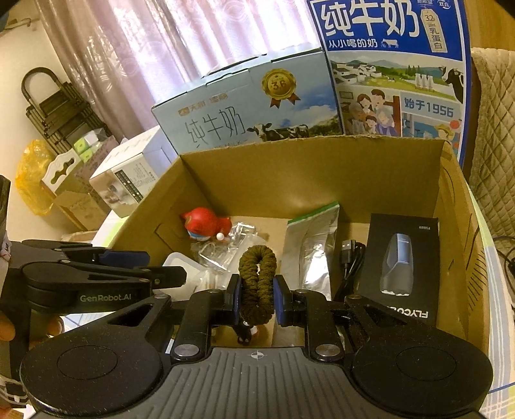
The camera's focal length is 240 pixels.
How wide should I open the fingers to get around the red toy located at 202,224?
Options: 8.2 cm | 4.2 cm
4.2 cm
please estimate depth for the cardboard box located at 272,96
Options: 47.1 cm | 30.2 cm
30.2 cm
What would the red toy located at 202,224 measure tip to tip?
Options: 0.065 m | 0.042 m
0.065 m
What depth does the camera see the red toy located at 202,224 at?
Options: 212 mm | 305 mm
305 mm
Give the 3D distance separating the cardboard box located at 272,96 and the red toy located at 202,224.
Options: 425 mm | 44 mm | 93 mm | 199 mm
199 mm
